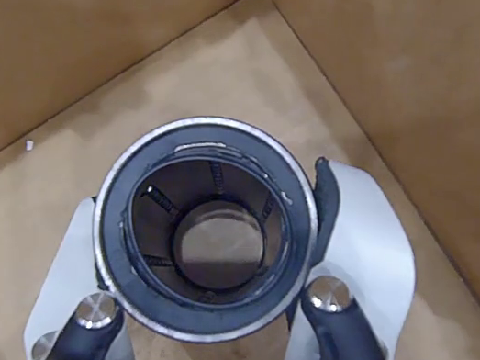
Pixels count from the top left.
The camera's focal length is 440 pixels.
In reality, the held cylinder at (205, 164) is 49 mm wide.
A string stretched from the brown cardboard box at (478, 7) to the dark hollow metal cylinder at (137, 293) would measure 89 mm.
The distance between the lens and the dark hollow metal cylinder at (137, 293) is 97 mm.
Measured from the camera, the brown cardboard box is 77 mm away.
